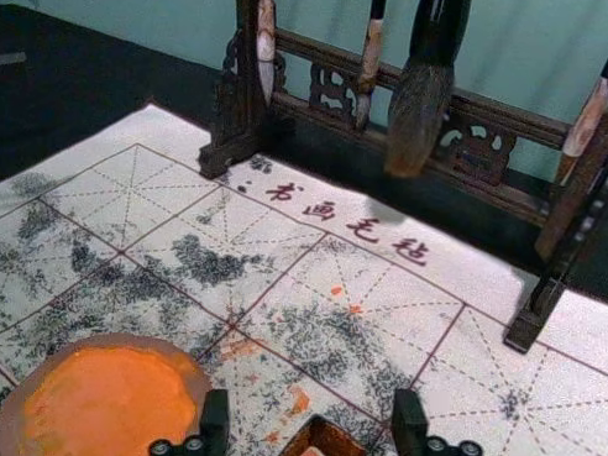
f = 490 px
Input: which of pixel (x=179, y=286) and the small box at (x=325, y=433) does the camera see from farther away
Output: The more distant is pixel (x=179, y=286).
Input: Depth to pixel (x=121, y=5), please. Measure in centimeters.
Output: I'd estimate 57.6 cm.
Input: Could you check which is nearer to the camera, pixel (x=519, y=130) or pixel (x=211, y=219)?
Output: The nearer one is pixel (x=519, y=130).
Input: If you stretched a string from pixel (x=211, y=219) straight to the small box at (x=325, y=433), how long would it be in centimeters?
Output: 19.5 cm or so.
Input: Identify whichever of pixel (x=304, y=265) and pixel (x=394, y=89) lies farther from the camera.
Output: Pixel (x=304, y=265) is the more distant one.
